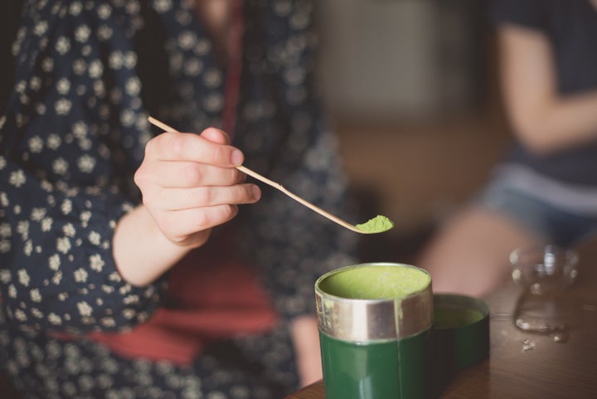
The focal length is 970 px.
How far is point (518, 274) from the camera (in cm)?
79.5
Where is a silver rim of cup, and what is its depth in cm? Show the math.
Pixel: (374, 312)
Opposite edges: (317, 313), (432, 311)
Span in pixels = √((432 - 317)² + (313 - 311)²) = 115 px
Actual span ≈ 6.9 cm
Distance from the camera = focal length × actual span / span in pixels = 970 × 6.9 / 115 = 58.2 cm
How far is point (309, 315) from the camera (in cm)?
97.4
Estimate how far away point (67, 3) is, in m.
0.802
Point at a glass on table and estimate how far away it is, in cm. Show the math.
Pixel: (545, 289)
Opposite edges: (541, 245), (555, 341)
Span in pixels = √((555 - 541)² + (341 - 245)²) = 97 px
Actual span ≈ 7.7 cm
Distance from the camera = focal length × actual span / span in pixels = 970 × 7.7 / 97 = 77.0 cm
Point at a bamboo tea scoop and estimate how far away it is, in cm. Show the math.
Pixel: (361, 227)
Opposite edges: (148, 118), (389, 229)
Span in pixels = √((389 - 148)² + (229 - 118)²) = 265 px
Actual span ≈ 17.5 cm
Distance from the camera = focal length × actual span / span in pixels = 970 × 17.5 / 265 = 64.1 cm
